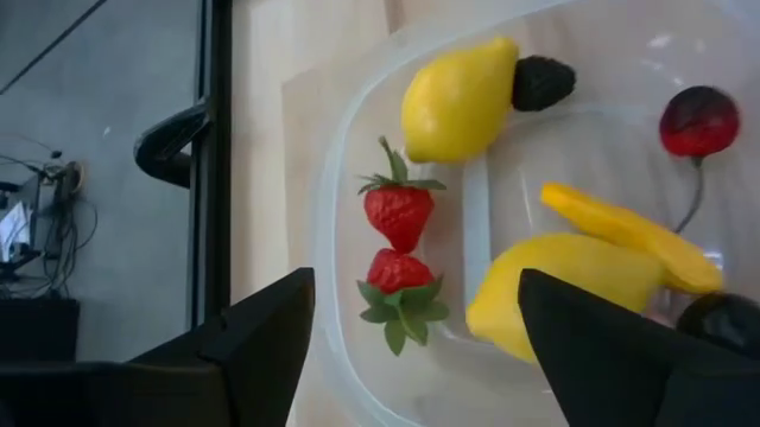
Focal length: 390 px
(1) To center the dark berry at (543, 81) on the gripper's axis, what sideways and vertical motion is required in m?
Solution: 0.056 to the right, 0.054 up
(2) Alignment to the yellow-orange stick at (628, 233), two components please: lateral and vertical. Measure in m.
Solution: 0.078 to the right, 0.003 up
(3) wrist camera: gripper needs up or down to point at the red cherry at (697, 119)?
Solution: up
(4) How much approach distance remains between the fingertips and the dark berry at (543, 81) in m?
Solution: 0.073
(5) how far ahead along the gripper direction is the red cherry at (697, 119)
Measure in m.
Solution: 0.035
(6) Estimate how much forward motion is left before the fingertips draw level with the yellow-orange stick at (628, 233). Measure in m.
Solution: 0.031
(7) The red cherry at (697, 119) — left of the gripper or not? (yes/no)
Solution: no
